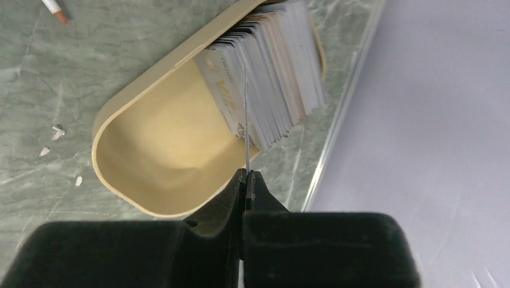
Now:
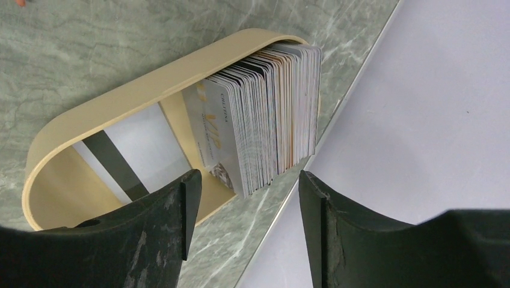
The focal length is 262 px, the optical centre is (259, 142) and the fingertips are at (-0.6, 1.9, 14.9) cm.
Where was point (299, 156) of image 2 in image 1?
[310, 106]
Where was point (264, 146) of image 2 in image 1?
[271, 99]
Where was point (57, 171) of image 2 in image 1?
[115, 148]
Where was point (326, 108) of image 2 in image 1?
[343, 63]
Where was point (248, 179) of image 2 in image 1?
[263, 132]
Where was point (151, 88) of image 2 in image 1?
[167, 66]
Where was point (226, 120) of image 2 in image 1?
[231, 81]
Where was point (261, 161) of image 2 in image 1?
[272, 114]
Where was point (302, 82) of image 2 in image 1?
[294, 34]
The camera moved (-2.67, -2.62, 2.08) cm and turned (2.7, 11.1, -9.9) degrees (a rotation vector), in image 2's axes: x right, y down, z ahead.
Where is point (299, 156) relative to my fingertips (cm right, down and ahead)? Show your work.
Match in image 1: (310, 106)
Lens distortion: small
Without the rotation = (310, 106) rotated by (-2.7, -11.1, 9.9) degrees = (263, 124)
Parallax in x = 263 − 299 = -36 px
Pixels from centre = 263 − 259 = 4 px
Depth = (focal length × move right − pixels from centre × move ahead) / parallax = (262 × (-2.67) − 4 × 2.08) / (-36) = (-699.54 − 8.32) / (-36) = -707.86 / (-36) = 19.7 cm
Right of the camera = (x − centre x) × depth / focal length = (299 − 259) × 19.7 / 262 = 3.0 cm
Down from the camera = (y − centre y) × depth / focal length = (156 − 142) × 19.7 / 262 = 1.1 cm
From the fingertips = (right, down, depth) − fingertips = (3.0, 1.1, 19.7) − (-0.6, 1.9, 14.9) = (3.6, -0.8, 4.8) cm
Between the fingers? no
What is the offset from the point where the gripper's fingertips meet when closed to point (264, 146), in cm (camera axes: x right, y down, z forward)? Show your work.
Match in image 1: (271, 99)
Lens distortion: small
Without the rotation = (271, 99) rotated by (-2.7, -11.1, 9.9) degrees = (226, 110)
Parallax in x = 226 − 264 = -38 px
Pixels from centre = 226 − 259 = -33 px
Depth = (focal length × move right − pixels from centre × move ahead) / parallax = (262 × (-2.67) − (-33) × 2.08) / (-38) = (-699.54 − (-68.64)) / (-38) = -630.9 / (-38) = 16.6 cm
Right of the camera = (x − centre x) × depth / focal length = (264 − 259) × 16.6 / 262 = 0.3 cm
Down from the camera = (y − centre y) × depth / focal length = (146 − 142) × 16.6 / 262 = 0.3 cm
From the fingertips = (right, down, depth) − fingertips = (0.3, 0.3, 16.6) − (-0.6, 1.9, 14.9) = (0.9, -1.6, 1.7) cm
Between the fingers? no
